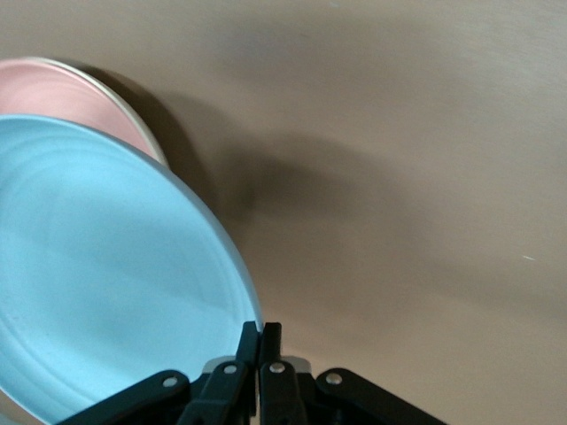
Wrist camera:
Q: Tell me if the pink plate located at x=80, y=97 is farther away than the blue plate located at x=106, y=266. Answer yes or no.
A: yes
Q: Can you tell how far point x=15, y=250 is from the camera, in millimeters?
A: 196 mm.
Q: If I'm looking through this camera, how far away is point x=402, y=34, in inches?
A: About 7.8 in.
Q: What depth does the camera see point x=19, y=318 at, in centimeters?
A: I'd estimate 20.8 cm.
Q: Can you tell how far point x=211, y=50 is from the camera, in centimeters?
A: Depth: 23.6 cm.
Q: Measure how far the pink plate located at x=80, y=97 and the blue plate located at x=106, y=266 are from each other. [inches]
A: Estimated: 6.1 in.
